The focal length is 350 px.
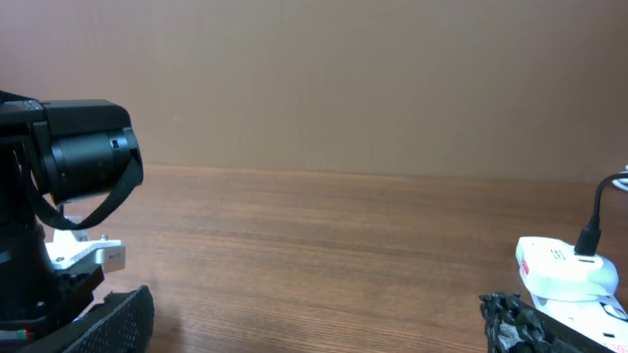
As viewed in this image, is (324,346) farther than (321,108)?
No

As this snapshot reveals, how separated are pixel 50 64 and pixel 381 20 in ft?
2.151

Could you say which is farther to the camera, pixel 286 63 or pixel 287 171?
pixel 287 171

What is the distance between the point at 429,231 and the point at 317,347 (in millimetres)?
228

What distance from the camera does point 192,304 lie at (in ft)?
1.187

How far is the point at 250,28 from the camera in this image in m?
0.579

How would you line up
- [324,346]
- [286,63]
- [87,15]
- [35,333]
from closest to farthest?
[35,333] → [324,346] → [286,63] → [87,15]

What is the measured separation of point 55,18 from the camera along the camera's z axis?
0.659 m

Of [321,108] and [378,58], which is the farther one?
[321,108]

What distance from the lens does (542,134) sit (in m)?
0.536

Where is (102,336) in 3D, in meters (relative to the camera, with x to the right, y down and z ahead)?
(-0.045, 0.034, 0.074)

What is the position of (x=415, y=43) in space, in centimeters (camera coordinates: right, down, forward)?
(15.6, -20.3, 52.7)

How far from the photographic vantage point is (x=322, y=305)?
1.144ft

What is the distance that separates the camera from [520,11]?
1.567 ft

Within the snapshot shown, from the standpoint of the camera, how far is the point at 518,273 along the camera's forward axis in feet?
1.217

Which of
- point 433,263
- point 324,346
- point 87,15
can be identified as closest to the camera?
point 324,346

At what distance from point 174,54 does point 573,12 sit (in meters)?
0.628

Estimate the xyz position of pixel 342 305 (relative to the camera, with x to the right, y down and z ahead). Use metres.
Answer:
(0.029, 0.130, 0.347)

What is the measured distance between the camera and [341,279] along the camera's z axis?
382mm

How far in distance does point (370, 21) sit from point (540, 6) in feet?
0.767

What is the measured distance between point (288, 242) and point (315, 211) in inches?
3.33

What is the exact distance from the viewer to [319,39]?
1.836 feet
